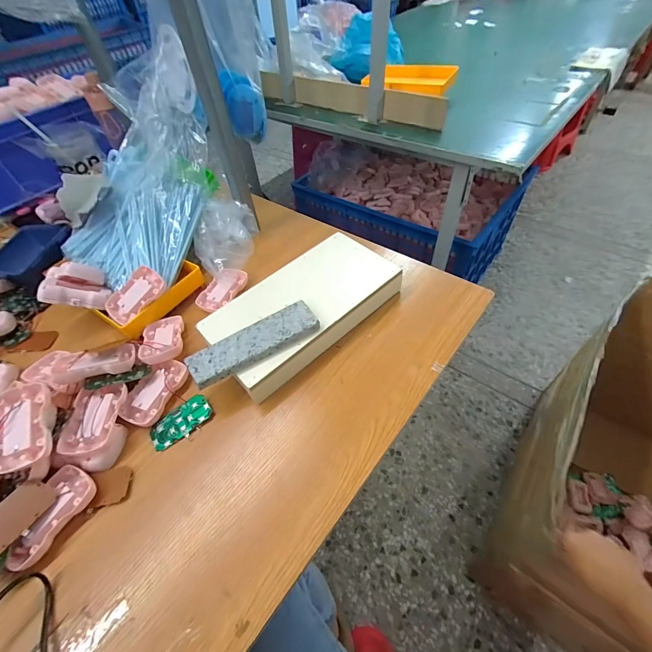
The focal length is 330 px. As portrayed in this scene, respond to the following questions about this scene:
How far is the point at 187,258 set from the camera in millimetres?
557

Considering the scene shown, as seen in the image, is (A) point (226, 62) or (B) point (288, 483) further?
(A) point (226, 62)

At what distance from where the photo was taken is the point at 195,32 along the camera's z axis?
0.413 metres

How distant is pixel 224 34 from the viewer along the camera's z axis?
449 mm

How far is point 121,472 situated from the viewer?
368mm

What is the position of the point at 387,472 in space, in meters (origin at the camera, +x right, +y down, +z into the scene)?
(0.197, 0.469, 1.046)

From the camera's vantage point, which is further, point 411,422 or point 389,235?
point 389,235

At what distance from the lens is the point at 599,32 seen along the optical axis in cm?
188.9

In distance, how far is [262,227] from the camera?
0.629 meters

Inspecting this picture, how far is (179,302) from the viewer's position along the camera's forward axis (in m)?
0.528

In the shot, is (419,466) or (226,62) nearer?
(226,62)

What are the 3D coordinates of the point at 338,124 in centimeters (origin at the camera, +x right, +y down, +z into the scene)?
(3.7, -58.6, 95.3)

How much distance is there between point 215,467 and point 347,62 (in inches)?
53.05

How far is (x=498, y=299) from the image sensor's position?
143.8 centimetres

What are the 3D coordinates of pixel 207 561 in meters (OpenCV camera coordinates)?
(-0.114, 0.225, 0.312)

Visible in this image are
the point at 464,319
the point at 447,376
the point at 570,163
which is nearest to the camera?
the point at 464,319

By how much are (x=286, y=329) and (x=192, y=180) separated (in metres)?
0.361

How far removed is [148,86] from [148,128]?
0.063 meters

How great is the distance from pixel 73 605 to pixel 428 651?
2.864ft

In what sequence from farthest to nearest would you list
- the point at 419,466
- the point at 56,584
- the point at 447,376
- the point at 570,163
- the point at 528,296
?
the point at 570,163
the point at 528,296
the point at 447,376
the point at 419,466
the point at 56,584

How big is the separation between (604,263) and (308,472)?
6.058 ft

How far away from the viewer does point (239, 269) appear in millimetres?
546

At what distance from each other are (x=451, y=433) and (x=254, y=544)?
3.133 ft
